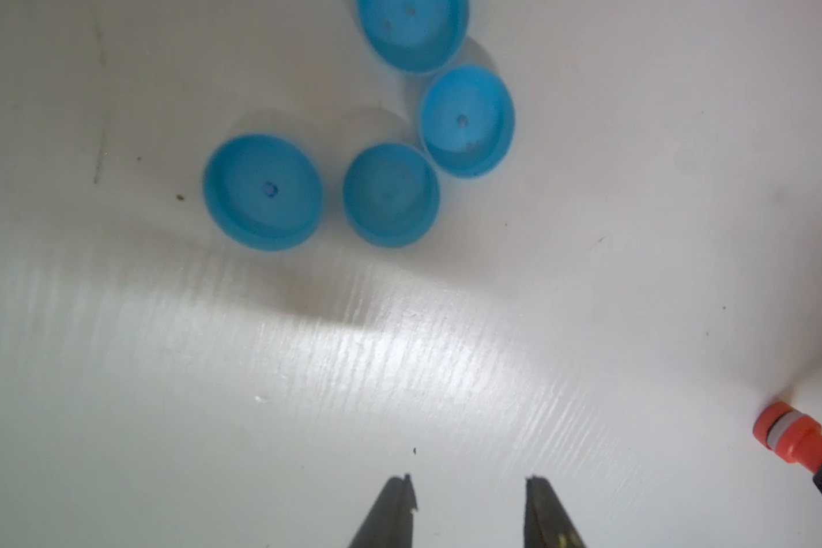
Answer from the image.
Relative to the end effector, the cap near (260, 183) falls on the left.
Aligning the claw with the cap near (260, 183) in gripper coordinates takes 5.2 centimeters to the left and 6.4 centimeters up.
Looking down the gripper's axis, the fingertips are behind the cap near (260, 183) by 3.4 centimeters.
